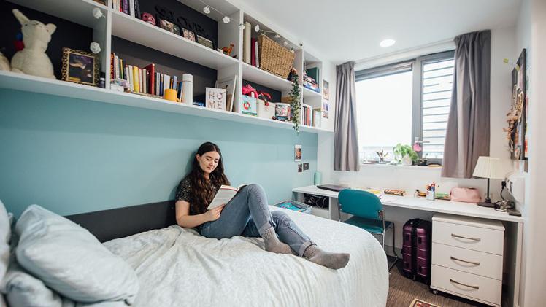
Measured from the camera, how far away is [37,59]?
1.07 m

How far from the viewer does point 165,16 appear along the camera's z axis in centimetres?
164

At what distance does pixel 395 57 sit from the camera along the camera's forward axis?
9.09 feet

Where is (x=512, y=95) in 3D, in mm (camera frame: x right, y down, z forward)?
(2154, -524, 2064)

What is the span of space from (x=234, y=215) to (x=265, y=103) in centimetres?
107

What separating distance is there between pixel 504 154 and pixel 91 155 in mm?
3341

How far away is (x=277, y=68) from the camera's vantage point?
2203mm

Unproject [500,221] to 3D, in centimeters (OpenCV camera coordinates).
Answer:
(187, 56, 189)

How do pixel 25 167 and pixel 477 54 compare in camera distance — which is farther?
pixel 477 54

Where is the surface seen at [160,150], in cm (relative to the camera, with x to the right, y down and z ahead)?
(-81, -2, 165)

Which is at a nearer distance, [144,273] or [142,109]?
[144,273]

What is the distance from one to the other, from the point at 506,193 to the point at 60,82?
337 cm

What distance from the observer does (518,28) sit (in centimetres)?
198

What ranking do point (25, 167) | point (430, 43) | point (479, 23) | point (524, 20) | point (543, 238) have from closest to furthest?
point (25, 167), point (543, 238), point (524, 20), point (479, 23), point (430, 43)

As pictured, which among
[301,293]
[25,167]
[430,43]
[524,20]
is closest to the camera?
[301,293]

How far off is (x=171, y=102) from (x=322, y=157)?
2301 millimetres

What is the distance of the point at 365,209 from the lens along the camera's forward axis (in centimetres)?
220

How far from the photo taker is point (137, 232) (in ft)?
5.07

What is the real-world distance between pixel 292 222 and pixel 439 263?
4.88ft

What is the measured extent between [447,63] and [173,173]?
3.04m

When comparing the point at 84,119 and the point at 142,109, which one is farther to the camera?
the point at 142,109

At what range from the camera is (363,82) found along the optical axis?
10.3 feet

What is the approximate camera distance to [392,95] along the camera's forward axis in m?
2.92
